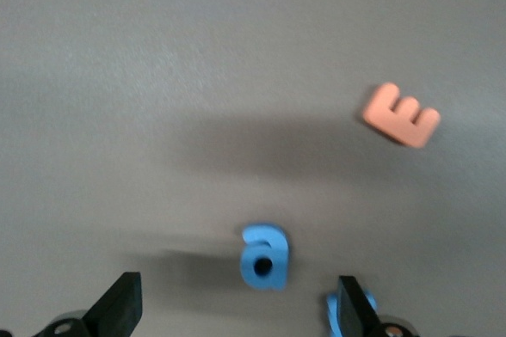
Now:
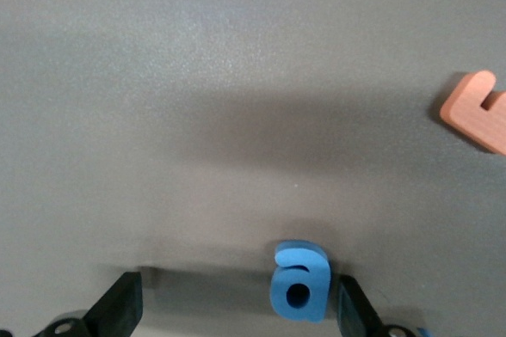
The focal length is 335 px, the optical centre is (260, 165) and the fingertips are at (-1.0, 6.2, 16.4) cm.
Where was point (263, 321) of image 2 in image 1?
[238, 294]
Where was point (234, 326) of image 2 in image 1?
[216, 300]
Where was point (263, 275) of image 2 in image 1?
[235, 253]
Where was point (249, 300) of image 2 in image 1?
[224, 274]
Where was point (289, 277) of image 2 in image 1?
[255, 252]
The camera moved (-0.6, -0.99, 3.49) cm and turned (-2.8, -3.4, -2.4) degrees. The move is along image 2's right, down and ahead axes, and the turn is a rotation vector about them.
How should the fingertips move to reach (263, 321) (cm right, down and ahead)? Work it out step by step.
Same point in image 1: (238, 294)
Lens distortion: small
With the camera's turn undone = (238, 294) rotated by (2.8, 3.4, 2.4) degrees = (253, 275)
Parallax in y = 275 - 321 = -46 px
Pixels from centre = 275 - 165 = 110 px
Depth = (focal length * move down - pixels from centre * move ahead) / parallax = (335 * (-0.99) - 110 * 3.49) / (-46) = (-331.65 - 383.9) / (-46) = -715.55 / (-46) = 15.6 cm
Right of the camera = (x - centre x) * depth / focal length = (263 - 260) * 15.6 / 335 = 0.1 cm
Down from the camera = (y - centre y) * depth / focal length = (321 - 165) * 15.6 / 335 = 7.3 cm
From the fingertips = (right, down, depth) - fingertips = (0.1, 7.3, 15.6) - (-1.0, 6.2, 16.4) = (1.1, 1.1, -0.8) cm
Is that point where the fingertips would close? maybe
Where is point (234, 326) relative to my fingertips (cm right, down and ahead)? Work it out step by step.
Same point in image 1: (216, 300)
Lens distortion: small
With the camera's turn undone = (216, 300) rotated by (2.8, 3.4, 2.4) degrees = (232, 279)
Parallax in y = 279 - 326 = -47 px
Pixels from centre = 279 - 165 = 114 px
Depth = (focal length * move down - pixels from centre * move ahead) / parallax = (335 * (-0.99) - 114 * 3.49) / (-47) = (-331.65 - 397.86) / (-47) = -729.51 / (-47) = 15.5 cm
Right of the camera = (x - centre x) * depth / focal length = (234 - 260) * 15.5 / 335 = -1.2 cm
Down from the camera = (y - centre y) * depth / focal length = (326 - 165) * 15.5 / 335 = 7.4 cm
From the fingertips = (right, down, depth) - fingertips = (-1.2, 7.4, 15.5) - (-1.0, 6.2, 16.4) = (-0.2, 1.2, -0.9) cm
Is that point where the fingertips would close? maybe
